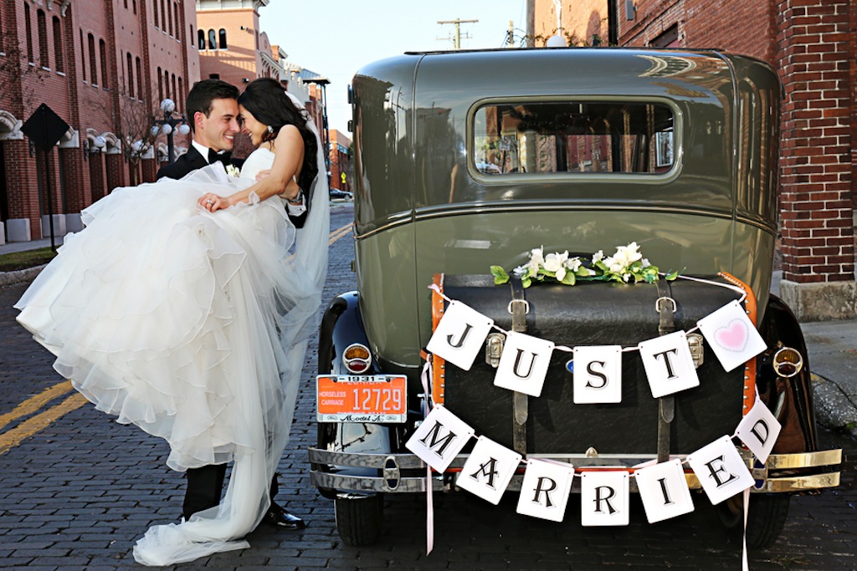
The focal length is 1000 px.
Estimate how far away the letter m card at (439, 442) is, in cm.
387.1
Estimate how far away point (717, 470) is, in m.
3.814
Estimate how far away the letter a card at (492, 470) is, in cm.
385.9
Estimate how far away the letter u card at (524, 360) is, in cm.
373.6
